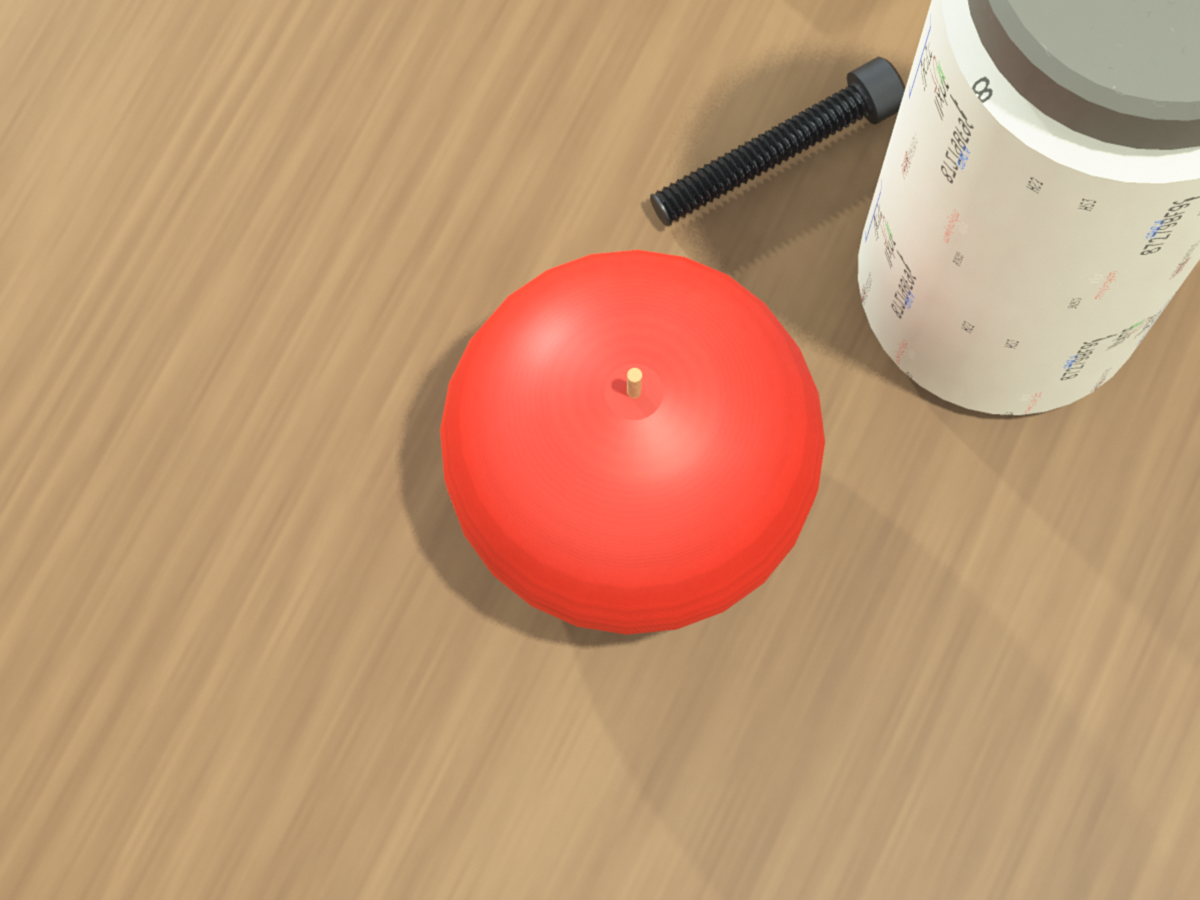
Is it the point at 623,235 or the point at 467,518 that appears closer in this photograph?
the point at 467,518

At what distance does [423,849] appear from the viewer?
457 mm

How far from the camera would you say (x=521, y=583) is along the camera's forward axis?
0.43 metres

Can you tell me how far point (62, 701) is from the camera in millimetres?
465

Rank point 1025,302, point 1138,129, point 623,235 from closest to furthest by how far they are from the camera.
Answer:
point 1138,129
point 1025,302
point 623,235

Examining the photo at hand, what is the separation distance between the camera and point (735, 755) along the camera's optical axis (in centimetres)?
46.2

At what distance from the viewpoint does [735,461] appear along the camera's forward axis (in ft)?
1.36

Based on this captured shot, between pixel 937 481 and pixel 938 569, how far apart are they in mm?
18

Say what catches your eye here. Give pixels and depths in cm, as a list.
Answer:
- bolt (790,137): 48.7 cm

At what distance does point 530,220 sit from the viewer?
0.49 metres

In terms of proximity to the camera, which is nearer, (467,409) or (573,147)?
(467,409)

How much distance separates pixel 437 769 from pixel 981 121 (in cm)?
17.7

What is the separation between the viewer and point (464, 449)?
1.395 ft

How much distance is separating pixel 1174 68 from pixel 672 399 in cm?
11.3

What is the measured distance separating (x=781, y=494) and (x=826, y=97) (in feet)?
0.35

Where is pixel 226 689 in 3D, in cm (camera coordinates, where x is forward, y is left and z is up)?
(46.6, 7.5, -4.8)

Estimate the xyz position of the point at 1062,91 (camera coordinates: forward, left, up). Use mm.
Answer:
(338, -67, 52)

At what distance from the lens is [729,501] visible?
41.4 centimetres
